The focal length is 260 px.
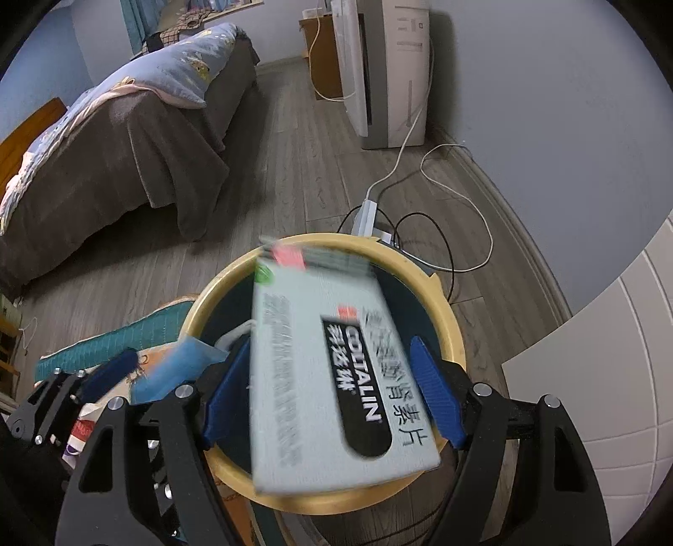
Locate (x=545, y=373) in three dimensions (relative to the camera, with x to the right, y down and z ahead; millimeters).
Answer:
(311, 144, 263)

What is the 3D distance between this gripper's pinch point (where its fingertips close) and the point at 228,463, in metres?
0.148

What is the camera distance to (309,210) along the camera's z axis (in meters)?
0.679

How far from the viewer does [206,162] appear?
25.35 inches

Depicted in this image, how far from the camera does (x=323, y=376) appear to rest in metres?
0.101

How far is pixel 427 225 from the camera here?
60.6 cm

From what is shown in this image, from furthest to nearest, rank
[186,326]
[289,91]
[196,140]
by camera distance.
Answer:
[289,91]
[196,140]
[186,326]

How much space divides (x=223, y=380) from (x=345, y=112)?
1256 mm

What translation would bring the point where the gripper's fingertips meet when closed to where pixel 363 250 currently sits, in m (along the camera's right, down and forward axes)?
(0.028, -0.061, 0.122)

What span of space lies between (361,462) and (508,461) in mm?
466

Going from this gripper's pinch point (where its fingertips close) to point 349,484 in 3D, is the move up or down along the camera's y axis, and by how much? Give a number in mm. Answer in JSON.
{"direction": "down", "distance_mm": 38}

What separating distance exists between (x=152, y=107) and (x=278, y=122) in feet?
2.431

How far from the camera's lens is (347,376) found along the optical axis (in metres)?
0.104

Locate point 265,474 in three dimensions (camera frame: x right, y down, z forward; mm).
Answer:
(-23, 66, 65)

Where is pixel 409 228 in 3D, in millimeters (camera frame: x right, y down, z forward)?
(185, -113, 607)

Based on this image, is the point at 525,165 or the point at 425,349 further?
the point at 525,165

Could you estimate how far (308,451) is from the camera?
76mm

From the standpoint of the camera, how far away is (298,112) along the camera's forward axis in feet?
3.637

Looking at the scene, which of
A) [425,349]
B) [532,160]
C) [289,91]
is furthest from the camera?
[289,91]

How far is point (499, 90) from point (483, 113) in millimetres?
103

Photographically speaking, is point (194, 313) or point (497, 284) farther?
point (497, 284)

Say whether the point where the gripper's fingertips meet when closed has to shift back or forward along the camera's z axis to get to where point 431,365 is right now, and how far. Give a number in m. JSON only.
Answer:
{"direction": "back", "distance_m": 0.037}

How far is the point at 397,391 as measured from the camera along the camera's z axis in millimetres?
107

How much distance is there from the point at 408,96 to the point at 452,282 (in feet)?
1.962

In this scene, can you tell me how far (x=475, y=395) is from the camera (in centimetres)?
6.9

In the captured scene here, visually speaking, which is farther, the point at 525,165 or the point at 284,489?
the point at 525,165

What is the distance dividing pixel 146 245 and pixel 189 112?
0.453 m
